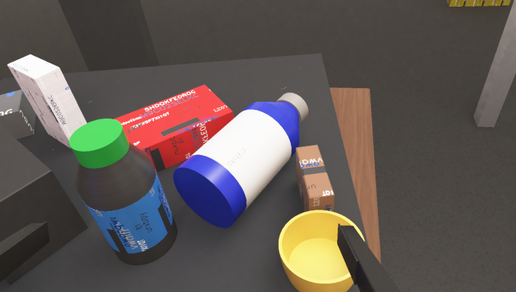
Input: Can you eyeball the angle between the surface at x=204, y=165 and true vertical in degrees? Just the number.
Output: 85
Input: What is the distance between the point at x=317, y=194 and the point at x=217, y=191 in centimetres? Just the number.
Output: 6.6
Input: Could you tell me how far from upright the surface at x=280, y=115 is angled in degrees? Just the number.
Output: 58
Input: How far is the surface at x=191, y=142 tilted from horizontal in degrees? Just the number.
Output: 90
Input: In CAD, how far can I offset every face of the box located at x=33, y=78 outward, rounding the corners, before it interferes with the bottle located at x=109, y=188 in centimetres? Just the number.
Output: 12.2
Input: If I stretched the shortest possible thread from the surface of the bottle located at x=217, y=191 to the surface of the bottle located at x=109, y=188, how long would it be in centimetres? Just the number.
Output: 1.2
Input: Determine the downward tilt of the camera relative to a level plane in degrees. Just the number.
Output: 40
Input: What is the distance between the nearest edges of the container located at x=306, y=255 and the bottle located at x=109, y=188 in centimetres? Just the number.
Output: 8.0
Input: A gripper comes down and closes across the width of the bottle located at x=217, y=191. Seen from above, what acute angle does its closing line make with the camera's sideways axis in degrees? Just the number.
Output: 39
